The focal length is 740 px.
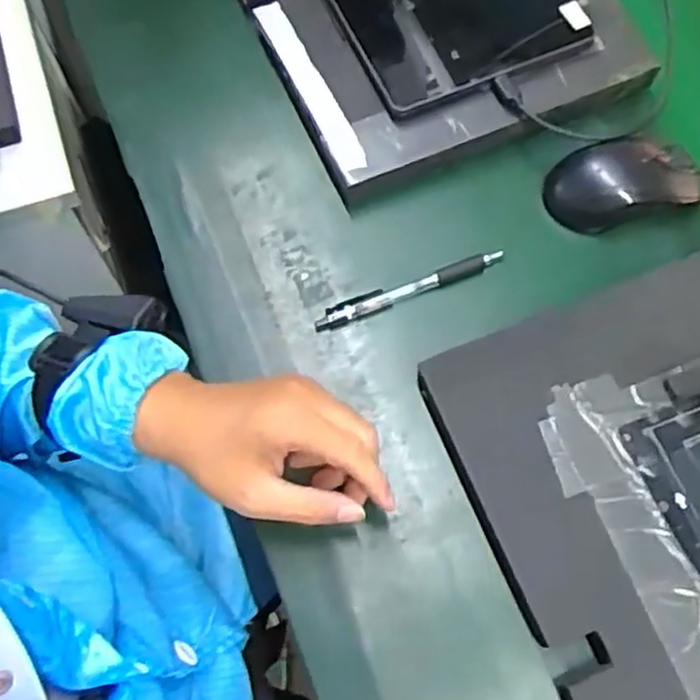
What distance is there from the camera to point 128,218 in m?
0.995

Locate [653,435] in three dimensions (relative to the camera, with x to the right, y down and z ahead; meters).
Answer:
(0.186, 0.052, 0.448)

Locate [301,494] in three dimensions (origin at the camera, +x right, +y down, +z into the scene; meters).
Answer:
(-0.028, 0.082, 0.416)

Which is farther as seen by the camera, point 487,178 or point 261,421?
point 487,178

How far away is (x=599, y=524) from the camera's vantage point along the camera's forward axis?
432 mm

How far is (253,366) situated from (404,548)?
6.21 inches

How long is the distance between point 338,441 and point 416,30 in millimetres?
359

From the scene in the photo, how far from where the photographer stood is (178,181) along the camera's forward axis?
55.5 centimetres

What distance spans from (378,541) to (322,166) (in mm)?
277

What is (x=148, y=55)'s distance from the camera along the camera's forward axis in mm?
607

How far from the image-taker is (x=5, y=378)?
446 millimetres

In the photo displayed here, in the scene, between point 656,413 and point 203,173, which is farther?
point 203,173

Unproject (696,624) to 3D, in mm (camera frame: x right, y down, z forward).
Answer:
(193, 153, 409)

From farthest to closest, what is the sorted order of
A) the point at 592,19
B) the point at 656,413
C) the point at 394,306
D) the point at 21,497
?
the point at 592,19 > the point at 394,306 > the point at 656,413 > the point at 21,497

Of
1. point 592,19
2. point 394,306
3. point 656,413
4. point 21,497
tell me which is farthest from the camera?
point 592,19

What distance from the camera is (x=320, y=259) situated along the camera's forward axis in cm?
52.4

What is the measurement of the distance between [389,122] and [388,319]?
0.146 metres

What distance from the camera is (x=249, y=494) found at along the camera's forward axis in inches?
16.24

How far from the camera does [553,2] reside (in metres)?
0.560

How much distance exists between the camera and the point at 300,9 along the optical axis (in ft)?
1.877

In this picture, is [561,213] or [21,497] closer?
[21,497]

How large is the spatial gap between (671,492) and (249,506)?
0.249 meters

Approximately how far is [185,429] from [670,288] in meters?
0.322
